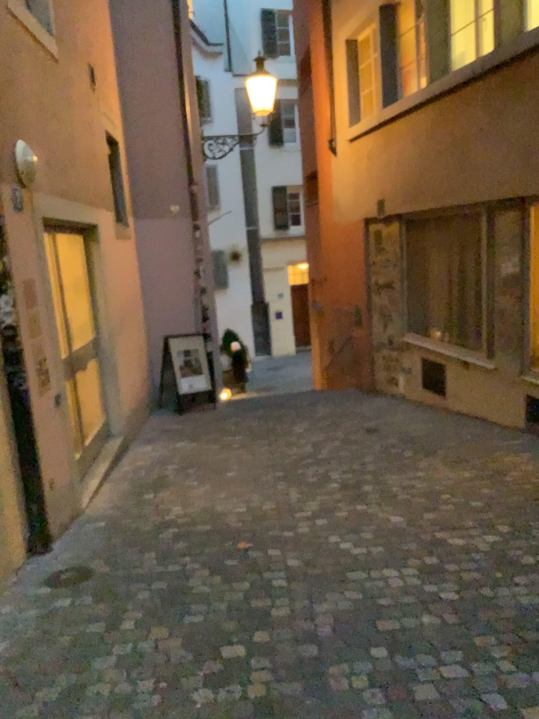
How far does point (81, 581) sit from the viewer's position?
10.4ft

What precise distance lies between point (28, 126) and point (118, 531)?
2781 mm

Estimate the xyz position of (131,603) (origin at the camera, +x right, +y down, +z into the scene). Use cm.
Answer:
(-65, 121, 288)

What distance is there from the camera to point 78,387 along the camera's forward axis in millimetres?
4855

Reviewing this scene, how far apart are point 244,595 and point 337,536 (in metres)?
0.87

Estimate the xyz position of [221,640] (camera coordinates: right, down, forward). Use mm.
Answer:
(-193, 1198, 2494)

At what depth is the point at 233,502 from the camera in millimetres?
4359

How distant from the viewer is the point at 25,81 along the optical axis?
13.0 ft

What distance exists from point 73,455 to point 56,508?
1.98 feet

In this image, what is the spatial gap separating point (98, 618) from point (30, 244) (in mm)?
2344

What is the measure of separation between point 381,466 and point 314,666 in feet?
9.28

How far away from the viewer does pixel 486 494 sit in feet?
13.3

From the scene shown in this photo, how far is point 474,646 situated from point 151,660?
127 centimetres

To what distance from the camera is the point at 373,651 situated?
2.35 meters

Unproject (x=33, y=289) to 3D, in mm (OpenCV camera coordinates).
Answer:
(-1513, -402, 3873)

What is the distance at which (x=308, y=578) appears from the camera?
9.96 ft

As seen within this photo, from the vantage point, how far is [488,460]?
4.77 m

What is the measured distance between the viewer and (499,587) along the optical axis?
2.83 meters
